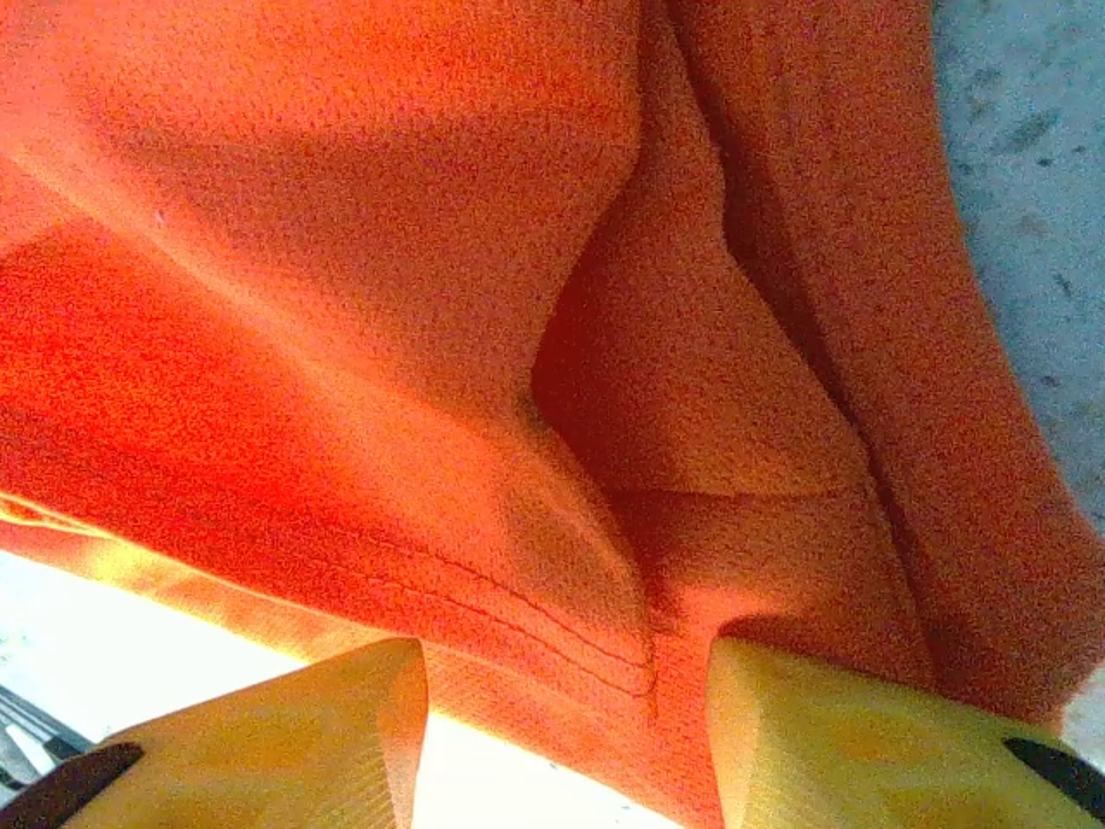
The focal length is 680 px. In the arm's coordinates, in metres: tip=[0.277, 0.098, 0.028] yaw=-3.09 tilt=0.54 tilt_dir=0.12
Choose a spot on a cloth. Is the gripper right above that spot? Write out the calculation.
Cloth: at (765, 430)
Going straight down, the gripper lands at: (580, 651)
Gap right in the image ≈ 0.020 m
Gap up in the image ≈ 0.039 m
Image right, in the arm's axes = (cos(yaw), sin(yaw)) = (cos(-3.09), sin(-3.09)) = (-0.999, -0.052)
Image up, in the arm's axes = (-sin(yaw), cos(yaw)) = (0.052, -0.999)
Move = gap right × image right + gap up × image up = 0.020 × (-0.999, -0.052) + 0.039 × (0.052, -0.999) = (-0.018, -0.040) m
Target = tip + move = (0.277, 0.098) + (-0.018, -0.040) = (0.259, 0.058) m
Length of the move = √((-0.018)² + (-0.040)²) = 0.044 m
Lined up (within 0.02 m)? 0.044 ≥ 0.02, so no
